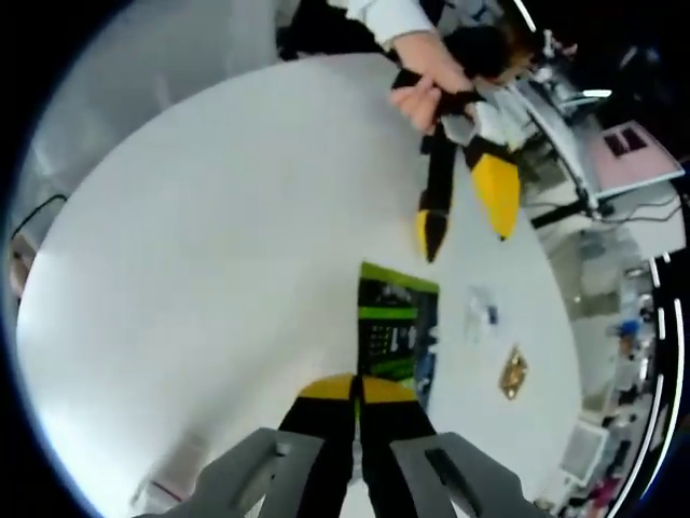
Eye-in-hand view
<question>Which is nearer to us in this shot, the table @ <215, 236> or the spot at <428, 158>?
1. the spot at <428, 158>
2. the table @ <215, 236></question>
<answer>2. the table @ <215, 236></answer>
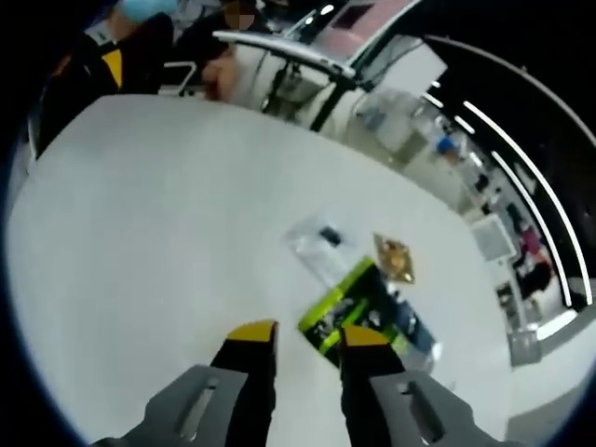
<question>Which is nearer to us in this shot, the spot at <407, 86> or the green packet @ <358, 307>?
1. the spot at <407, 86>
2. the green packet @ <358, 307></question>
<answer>2. the green packet @ <358, 307></answer>
